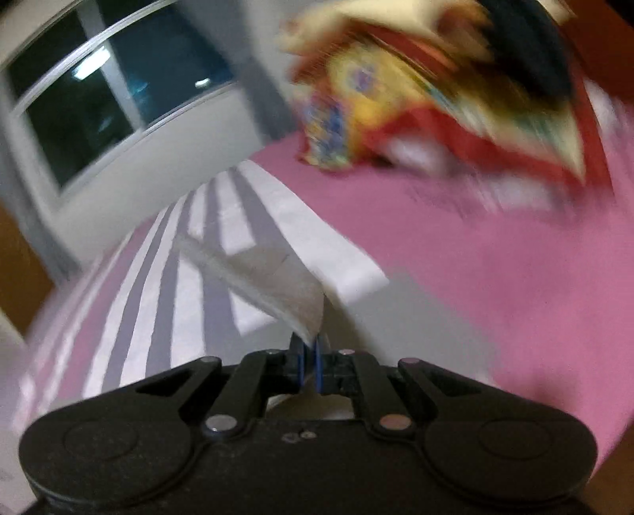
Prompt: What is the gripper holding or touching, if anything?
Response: A light grey piece of cloth

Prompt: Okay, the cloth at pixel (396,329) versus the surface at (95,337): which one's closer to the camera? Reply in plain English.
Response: Should be the cloth at pixel (396,329).

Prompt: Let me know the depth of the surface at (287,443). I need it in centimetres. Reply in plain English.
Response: About 5.0 cm from the camera.

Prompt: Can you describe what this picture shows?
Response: A black gripper is over a bed with pink, grey and white striped bedding, with a pile of colourful fabrics at the far side and a window with a dark view in the background.

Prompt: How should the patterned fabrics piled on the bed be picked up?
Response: Pinch one layer at a time and lift it slowly so the rest of the pile doesn't get dragged along.

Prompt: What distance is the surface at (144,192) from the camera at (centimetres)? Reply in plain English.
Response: About 157.6 cm.

